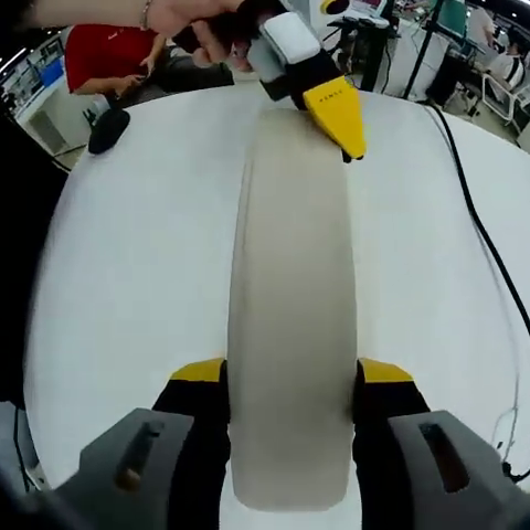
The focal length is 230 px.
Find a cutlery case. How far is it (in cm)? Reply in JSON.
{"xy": [290, 298], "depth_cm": 10.0}
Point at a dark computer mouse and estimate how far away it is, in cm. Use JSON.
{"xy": [107, 129], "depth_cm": 22.5}
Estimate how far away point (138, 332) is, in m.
0.153
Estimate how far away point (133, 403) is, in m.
0.130
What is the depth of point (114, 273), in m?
0.172
